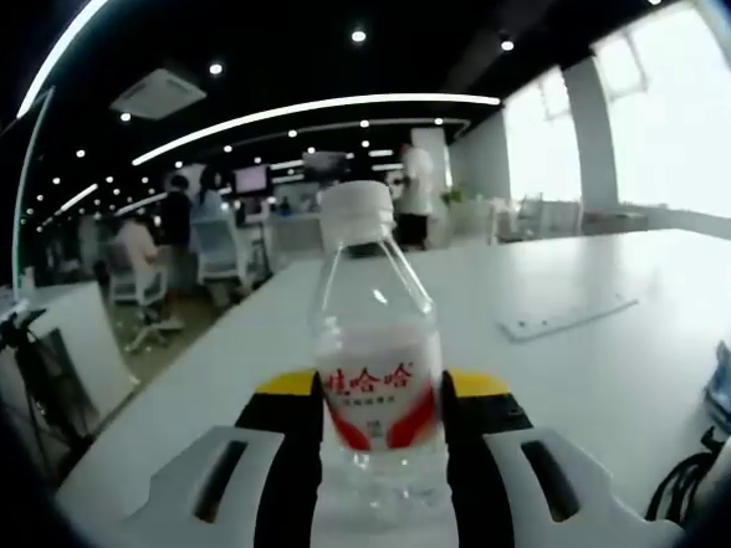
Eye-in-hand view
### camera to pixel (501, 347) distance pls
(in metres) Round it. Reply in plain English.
The distance between the lens and pixel (501, 347) is 0.26 m.

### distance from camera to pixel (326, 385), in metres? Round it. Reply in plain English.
Judging by eye, pixel (326, 385) is 0.09 m from the camera.

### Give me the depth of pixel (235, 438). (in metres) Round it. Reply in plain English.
The range from the camera to pixel (235, 438) is 0.06 m.

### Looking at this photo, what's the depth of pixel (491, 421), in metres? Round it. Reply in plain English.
The camera sees pixel (491, 421) at a depth of 0.07 m.

